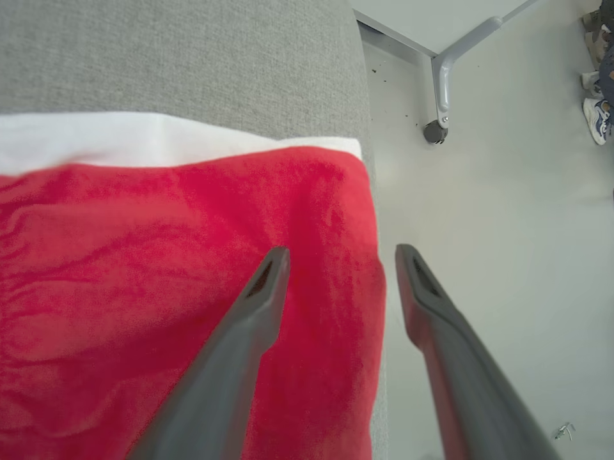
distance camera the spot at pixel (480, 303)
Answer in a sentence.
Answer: I'd say 932 mm.
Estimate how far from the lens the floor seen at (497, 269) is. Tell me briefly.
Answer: Estimated at 1002 mm.
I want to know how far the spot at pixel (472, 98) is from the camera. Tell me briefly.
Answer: Estimated at 1077 mm.
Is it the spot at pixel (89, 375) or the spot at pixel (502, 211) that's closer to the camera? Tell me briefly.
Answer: The spot at pixel (89, 375), I think.
